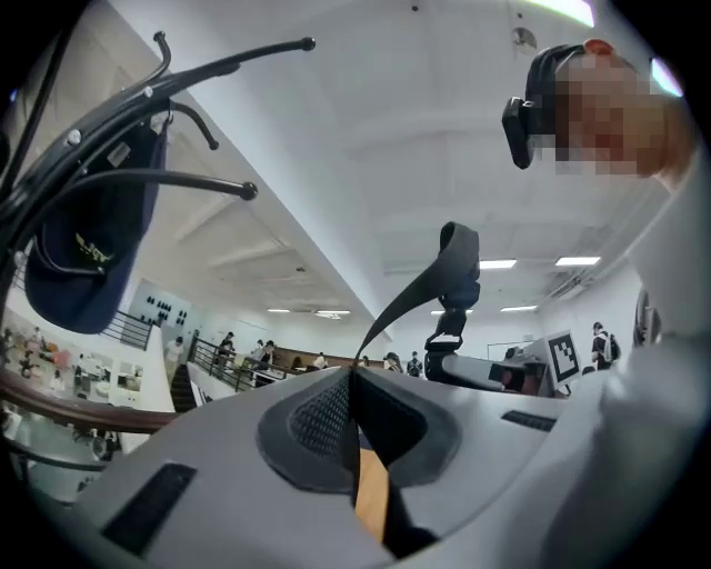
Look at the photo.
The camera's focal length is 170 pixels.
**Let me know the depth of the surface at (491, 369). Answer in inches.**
5.5 in

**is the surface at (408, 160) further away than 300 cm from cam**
no

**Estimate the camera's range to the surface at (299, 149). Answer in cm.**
109.2 cm

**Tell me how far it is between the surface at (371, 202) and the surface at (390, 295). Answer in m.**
2.658 m

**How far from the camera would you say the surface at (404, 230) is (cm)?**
290.8 cm

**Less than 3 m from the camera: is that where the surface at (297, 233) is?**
yes

